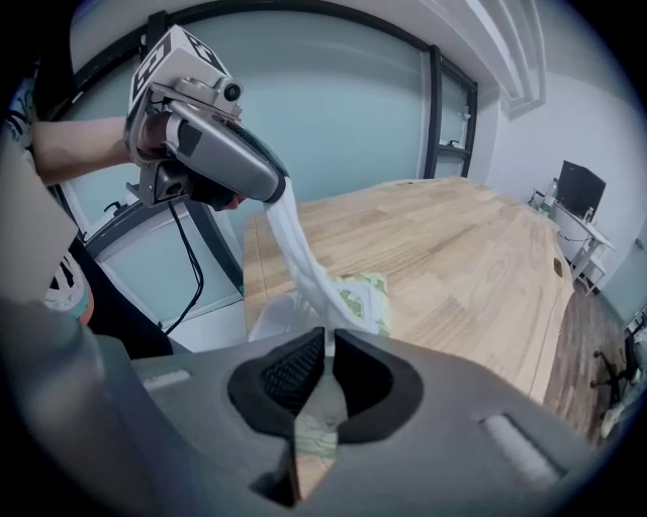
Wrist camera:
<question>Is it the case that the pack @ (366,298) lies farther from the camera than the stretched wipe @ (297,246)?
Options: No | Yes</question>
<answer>Yes</answer>
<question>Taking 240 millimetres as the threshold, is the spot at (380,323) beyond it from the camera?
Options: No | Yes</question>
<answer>No</answer>
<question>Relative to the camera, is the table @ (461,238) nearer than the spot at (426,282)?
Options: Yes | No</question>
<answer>No</answer>
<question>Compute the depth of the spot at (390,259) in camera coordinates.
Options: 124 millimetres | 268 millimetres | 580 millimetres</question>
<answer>268 millimetres</answer>
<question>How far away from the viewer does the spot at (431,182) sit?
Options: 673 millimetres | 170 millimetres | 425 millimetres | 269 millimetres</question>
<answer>673 millimetres</answer>
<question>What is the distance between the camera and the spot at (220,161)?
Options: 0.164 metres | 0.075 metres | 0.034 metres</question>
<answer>0.075 metres</answer>
